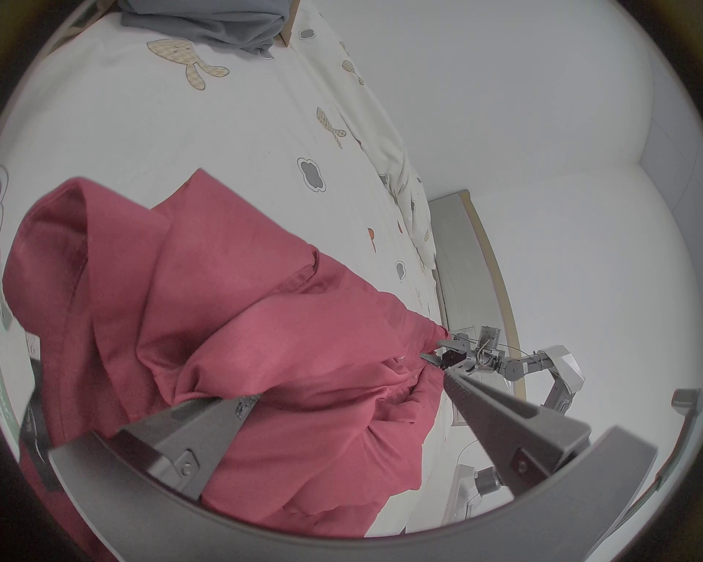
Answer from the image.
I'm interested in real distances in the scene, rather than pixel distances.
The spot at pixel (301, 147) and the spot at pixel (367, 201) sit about 174 millimetres from each other.
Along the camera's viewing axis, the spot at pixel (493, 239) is 1131 millimetres out.
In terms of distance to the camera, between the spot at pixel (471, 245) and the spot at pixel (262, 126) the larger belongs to the spot at pixel (471, 245).
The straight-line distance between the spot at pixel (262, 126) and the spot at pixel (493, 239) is 1480 millimetres.
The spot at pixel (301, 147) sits 186 millimetres from the camera.
